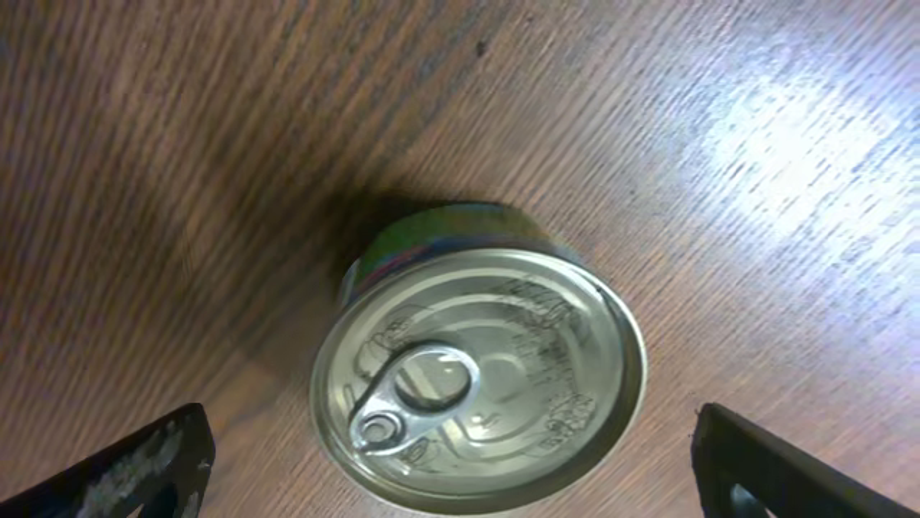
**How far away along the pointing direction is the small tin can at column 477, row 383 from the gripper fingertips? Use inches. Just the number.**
0.5

